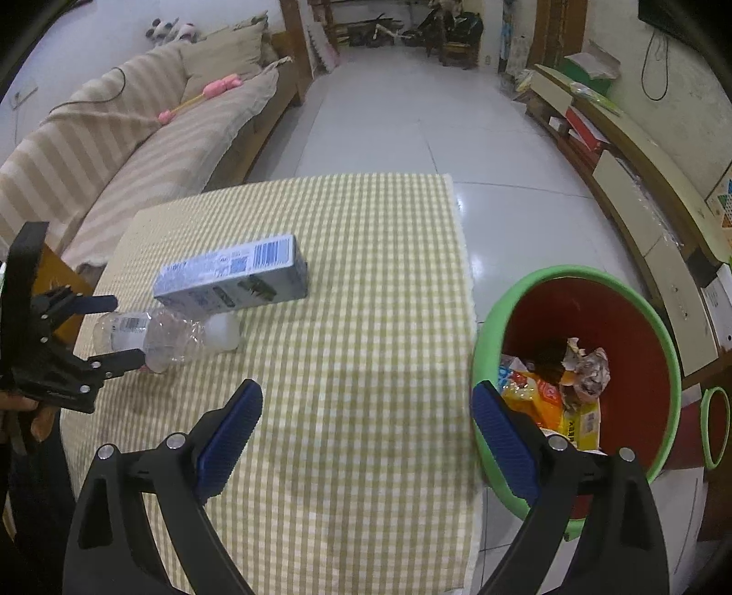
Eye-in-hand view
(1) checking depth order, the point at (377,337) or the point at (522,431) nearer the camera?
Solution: the point at (522,431)
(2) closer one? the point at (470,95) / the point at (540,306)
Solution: the point at (540,306)
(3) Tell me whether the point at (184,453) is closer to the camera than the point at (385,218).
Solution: yes
